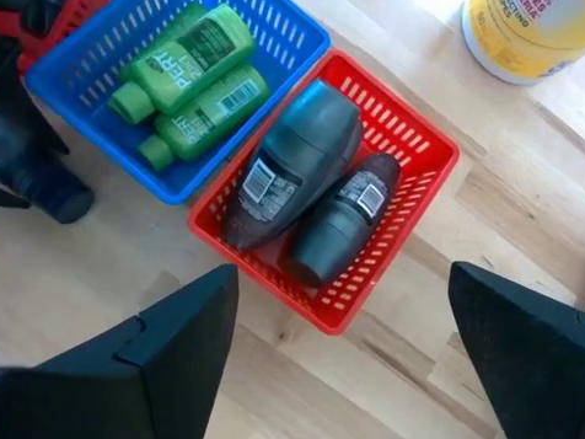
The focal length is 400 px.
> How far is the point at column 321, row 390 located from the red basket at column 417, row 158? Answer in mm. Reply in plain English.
The straight-line distance between the point at column 321, row 390 and the red basket at column 417, row 158 is 182 millimeters.
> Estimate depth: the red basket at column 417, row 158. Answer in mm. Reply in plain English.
From where the picture was taken, the red basket at column 417, row 158 is about 292 millimeters away.
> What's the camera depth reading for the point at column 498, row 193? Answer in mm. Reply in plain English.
The distance from the camera to the point at column 498, row 193 is 330 millimeters.
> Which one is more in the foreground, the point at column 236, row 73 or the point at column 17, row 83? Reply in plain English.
From the camera's viewpoint, the closer of the point at column 236, row 73 and the point at column 17, row 83 is the point at column 17, row 83.
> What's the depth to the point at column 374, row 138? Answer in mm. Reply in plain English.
The z-distance from the camera to the point at column 374, row 138 is 305 millimeters.
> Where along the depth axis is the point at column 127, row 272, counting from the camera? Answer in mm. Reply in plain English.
In this image, the depth of the point at column 127, row 272 is roughly 278 millimeters.
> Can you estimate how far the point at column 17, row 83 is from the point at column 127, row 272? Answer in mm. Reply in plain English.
The distance separating the point at column 127, row 272 and the point at column 17, row 83 is roughly 128 millimeters.
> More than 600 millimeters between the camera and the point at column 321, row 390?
No
